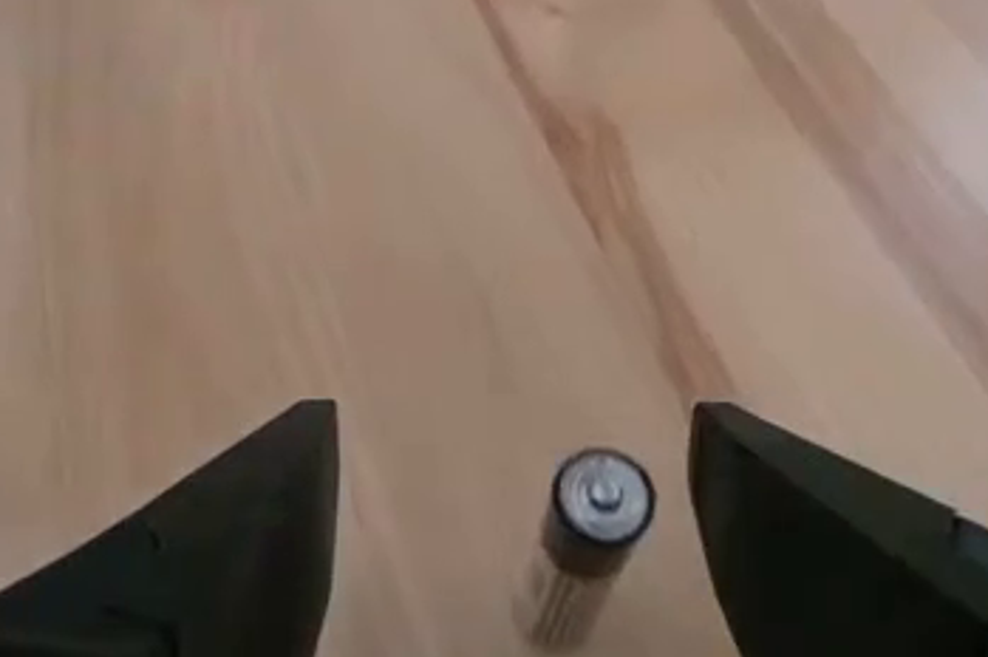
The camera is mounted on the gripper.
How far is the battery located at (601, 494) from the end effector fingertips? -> 2.0 cm
